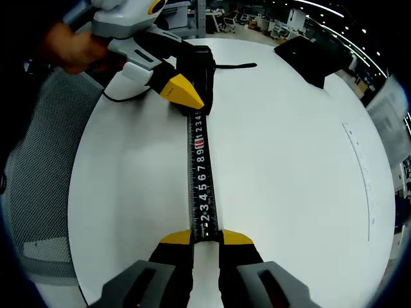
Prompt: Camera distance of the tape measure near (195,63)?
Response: 0.150m

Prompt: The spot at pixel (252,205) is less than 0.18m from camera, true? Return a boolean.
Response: true

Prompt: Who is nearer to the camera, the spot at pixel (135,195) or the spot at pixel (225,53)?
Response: the spot at pixel (135,195)

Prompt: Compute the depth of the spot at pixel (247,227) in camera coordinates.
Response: 0.127m

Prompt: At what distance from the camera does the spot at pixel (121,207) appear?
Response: 0.132m

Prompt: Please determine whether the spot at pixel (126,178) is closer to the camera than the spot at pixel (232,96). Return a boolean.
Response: true

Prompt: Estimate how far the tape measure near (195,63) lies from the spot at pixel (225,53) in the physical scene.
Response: 0.190m

